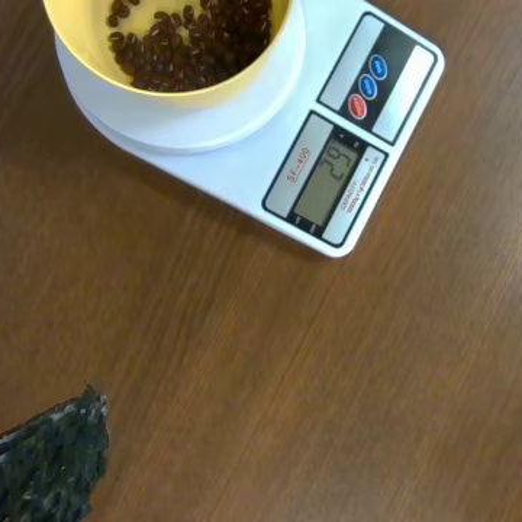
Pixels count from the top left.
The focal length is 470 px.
[request] Distance, please: fingertips to the scale at column 292, row 151. Round it.
[reply] Roughly 0.22 m.
